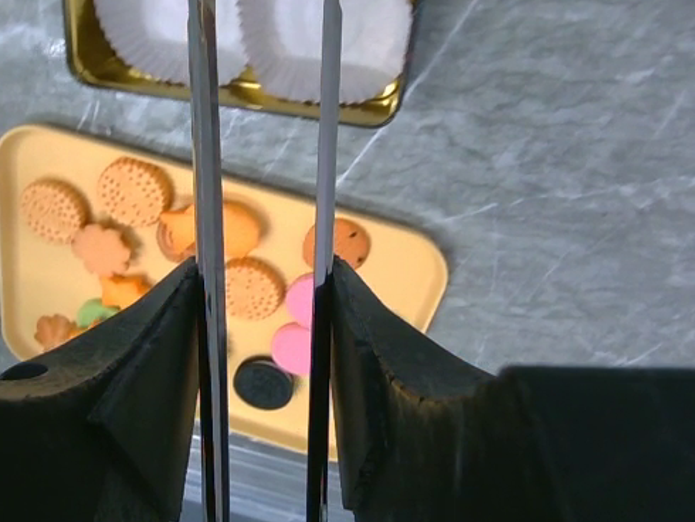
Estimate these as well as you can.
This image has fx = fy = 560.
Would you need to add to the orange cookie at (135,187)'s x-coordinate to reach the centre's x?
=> Yes
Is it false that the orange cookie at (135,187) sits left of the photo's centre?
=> No
